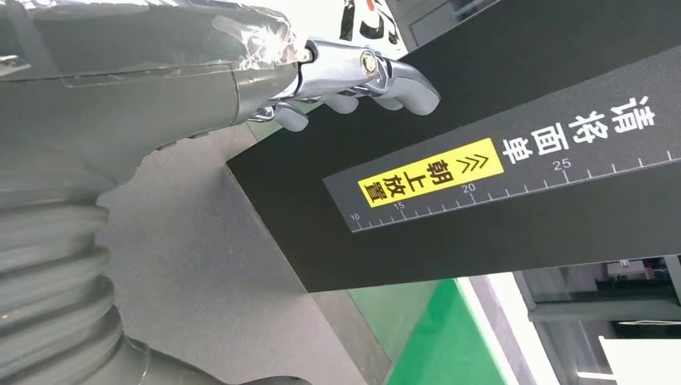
How far does the yellow label at 469,164 extend at its longest? Answer in cm. Reply in plain English.
Answer:
8.0 cm, roughly.
How far should the jaws open to grab the yellow label at 469,164? Answer in cm. Reply in plain English.
Answer:
1.8 cm
How far is the yellow label at 469,164 away from the ruler label at 597,131? Answer in cm. Reply in plain English.
Answer:
About 5.4 cm.
